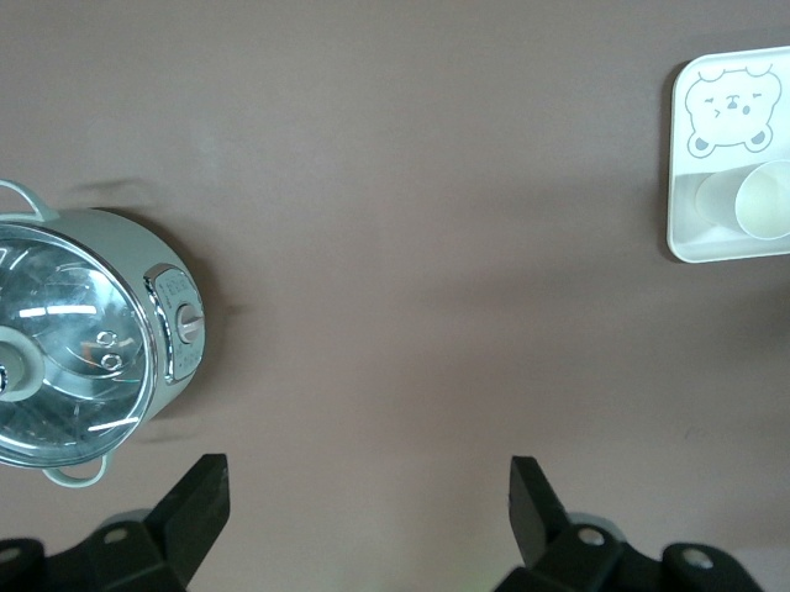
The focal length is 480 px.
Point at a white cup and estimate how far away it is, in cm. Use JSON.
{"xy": [747, 197], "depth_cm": 45.7}
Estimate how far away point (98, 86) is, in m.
0.51
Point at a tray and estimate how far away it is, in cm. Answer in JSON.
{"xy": [731, 98], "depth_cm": 51.2}
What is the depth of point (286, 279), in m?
0.56
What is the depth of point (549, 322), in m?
0.58
